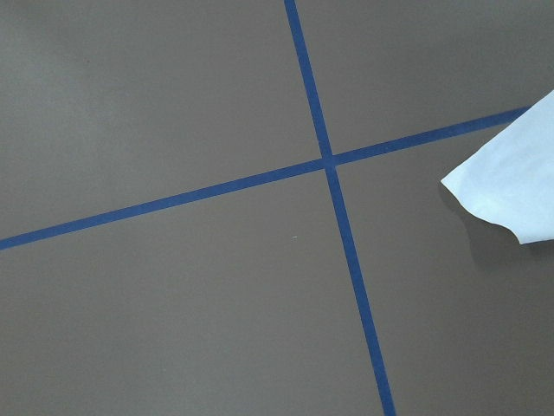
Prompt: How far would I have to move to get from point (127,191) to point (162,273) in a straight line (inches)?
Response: approximately 3.4 inches

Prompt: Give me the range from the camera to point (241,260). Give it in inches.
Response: approximately 14.7 inches

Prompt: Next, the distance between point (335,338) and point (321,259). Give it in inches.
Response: approximately 2.8 inches

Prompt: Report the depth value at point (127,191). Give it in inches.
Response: approximately 15.4 inches

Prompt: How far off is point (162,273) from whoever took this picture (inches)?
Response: approximately 15.0 inches

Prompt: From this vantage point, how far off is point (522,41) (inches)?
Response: approximately 13.9 inches

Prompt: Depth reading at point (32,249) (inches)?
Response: approximately 15.8 inches

